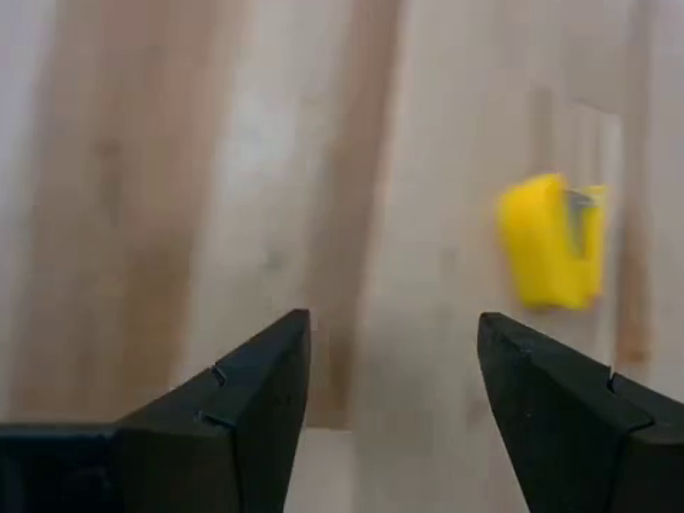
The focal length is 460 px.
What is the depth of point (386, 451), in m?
0.125
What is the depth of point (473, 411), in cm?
13.6
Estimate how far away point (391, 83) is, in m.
0.140
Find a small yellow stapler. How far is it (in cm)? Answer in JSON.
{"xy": [549, 214], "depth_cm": 13.4}
